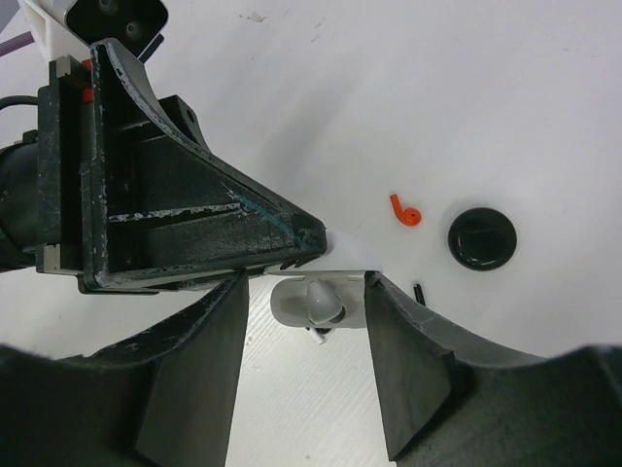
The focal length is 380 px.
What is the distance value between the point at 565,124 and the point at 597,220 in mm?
80

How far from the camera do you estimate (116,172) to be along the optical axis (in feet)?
0.47

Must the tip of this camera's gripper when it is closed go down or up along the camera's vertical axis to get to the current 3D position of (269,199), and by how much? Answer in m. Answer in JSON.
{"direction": "up", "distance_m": 0.030}

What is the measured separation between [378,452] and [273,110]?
30.5 cm

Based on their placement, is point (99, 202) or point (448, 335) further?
point (99, 202)

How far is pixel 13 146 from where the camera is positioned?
0.552 ft

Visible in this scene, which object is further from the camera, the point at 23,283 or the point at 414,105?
the point at 23,283

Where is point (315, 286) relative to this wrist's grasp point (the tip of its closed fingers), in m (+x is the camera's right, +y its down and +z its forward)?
(0.004, 0.004, 0.007)

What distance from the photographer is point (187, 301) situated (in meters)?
0.34

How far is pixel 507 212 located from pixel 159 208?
263mm

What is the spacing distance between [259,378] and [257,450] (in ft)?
0.19

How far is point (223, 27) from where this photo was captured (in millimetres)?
378

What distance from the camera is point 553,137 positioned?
30.0 centimetres

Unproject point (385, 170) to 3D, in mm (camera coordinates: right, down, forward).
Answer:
(63, -54, 324)

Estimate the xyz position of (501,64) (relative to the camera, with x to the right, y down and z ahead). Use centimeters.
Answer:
(16.1, -14.3, 31.6)

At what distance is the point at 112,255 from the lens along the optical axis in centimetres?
13.3

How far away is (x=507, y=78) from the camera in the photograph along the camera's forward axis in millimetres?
314

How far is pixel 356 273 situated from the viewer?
14.6 cm

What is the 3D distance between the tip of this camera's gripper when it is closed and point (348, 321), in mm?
34

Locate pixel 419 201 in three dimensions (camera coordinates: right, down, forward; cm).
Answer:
(9.0, -2.7, 31.4)

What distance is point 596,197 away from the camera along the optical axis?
11.32 inches

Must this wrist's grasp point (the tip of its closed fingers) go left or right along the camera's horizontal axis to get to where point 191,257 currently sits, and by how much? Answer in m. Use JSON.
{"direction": "left", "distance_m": 0.042}

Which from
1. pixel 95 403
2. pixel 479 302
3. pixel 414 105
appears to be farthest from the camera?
pixel 414 105

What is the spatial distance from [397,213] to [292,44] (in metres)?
0.19

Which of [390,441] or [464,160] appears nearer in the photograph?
[390,441]

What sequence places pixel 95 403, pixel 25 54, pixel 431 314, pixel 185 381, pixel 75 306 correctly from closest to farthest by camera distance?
pixel 95 403, pixel 185 381, pixel 431 314, pixel 75 306, pixel 25 54

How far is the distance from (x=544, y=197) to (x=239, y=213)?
261mm
